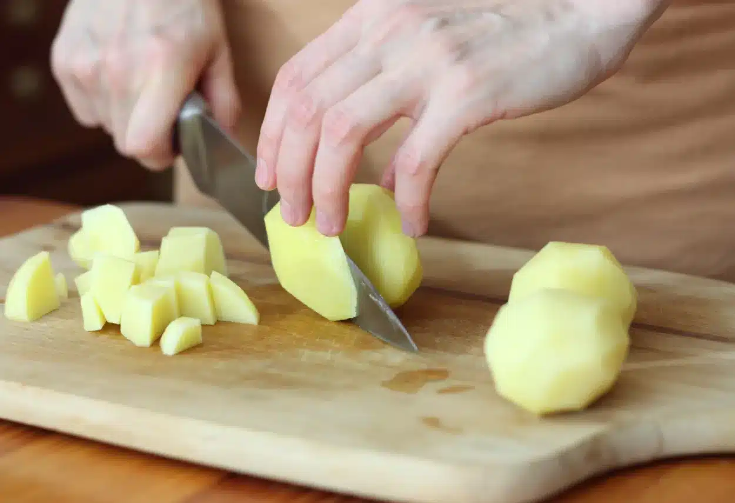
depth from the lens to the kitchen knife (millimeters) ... 697
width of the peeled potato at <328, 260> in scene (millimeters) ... 60
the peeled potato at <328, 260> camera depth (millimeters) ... 625
